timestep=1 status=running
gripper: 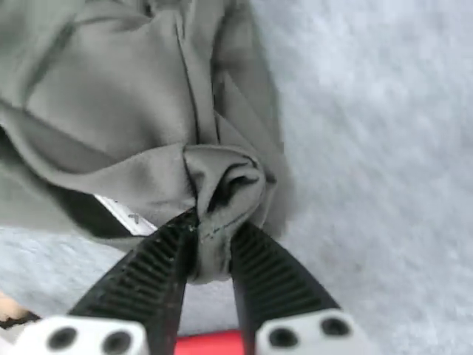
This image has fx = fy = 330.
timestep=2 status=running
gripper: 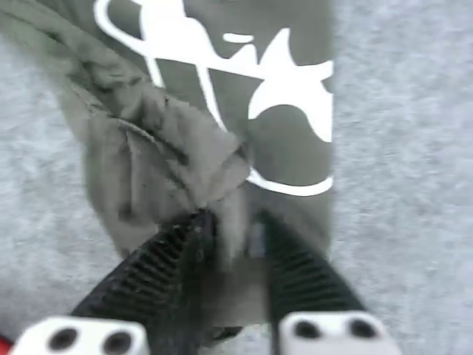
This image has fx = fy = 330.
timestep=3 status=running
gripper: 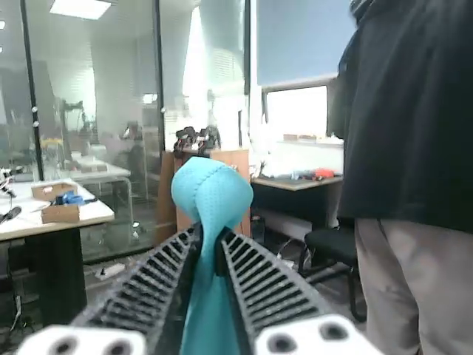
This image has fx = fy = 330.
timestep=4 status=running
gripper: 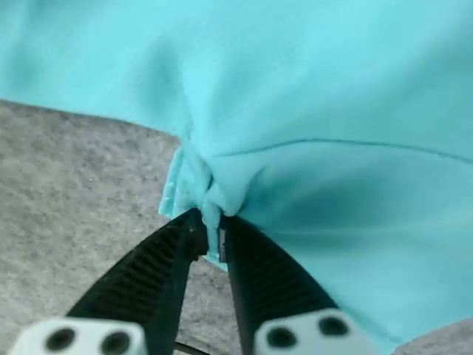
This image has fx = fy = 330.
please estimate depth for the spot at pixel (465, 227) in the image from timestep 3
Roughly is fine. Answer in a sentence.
The depth at the spot at pixel (465, 227) in the image from timestep 3 is 60 centimeters.

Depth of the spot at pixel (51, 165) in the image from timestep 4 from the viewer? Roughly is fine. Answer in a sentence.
The spot at pixel (51, 165) in the image from timestep 4 appears at a camera distance of 12 centimeters.

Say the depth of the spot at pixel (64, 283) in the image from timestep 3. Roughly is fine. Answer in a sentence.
From where the picture was taken, the spot at pixel (64, 283) in the image from timestep 3 is about 156 centimeters away.

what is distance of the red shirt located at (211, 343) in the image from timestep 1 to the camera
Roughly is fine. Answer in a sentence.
The camera sees the red shirt located at (211, 343) in the image from timestep 1 at a depth of 24 centimeters.

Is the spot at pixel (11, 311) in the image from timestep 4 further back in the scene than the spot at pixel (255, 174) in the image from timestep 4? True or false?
True

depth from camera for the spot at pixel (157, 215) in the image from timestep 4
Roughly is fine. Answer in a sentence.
Looking through the camera, the spot at pixel (157, 215) in the image from timestep 4 is about 13 centimeters away.

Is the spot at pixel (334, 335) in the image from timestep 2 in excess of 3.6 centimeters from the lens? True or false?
True

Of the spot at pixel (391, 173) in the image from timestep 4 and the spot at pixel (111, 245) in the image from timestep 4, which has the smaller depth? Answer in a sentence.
Measured from the camera, the closer of the spot at pixel (391, 173) in the image from timestep 4 and the spot at pixel (111, 245) in the image from timestep 4 is the spot at pixel (391, 173) in the image from timestep 4.

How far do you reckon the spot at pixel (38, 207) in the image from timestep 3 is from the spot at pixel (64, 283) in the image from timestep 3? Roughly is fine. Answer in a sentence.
Measured point to point, the spot at pixel (38, 207) in the image from timestep 3 and the spot at pixel (64, 283) in the image from timestep 3 are 41 centimeters apart.

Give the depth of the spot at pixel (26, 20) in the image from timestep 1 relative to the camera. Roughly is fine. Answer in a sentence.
The range from the camera to the spot at pixel (26, 20) in the image from timestep 1 is 14 centimeters.

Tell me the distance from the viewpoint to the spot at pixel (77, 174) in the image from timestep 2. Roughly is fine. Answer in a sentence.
As far as I can tell, the spot at pixel (77, 174) in the image from timestep 2 is 17 centimeters from the camera.

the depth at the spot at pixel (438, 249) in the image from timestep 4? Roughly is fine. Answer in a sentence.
The spot at pixel (438, 249) in the image from timestep 4 appears at a camera distance of 13 centimeters.

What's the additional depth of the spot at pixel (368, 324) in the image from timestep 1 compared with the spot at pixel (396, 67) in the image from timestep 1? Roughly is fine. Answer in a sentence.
The distance from the camera to the spot at pixel (368, 324) in the image from timestep 1 minus the distance to the spot at pixel (396, 67) in the image from timestep 1 comes out to 9 centimeters.

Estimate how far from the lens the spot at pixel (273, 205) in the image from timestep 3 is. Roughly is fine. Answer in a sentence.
Seen from the camera, the spot at pixel (273, 205) in the image from timestep 3 lies at a depth of 291 centimeters.

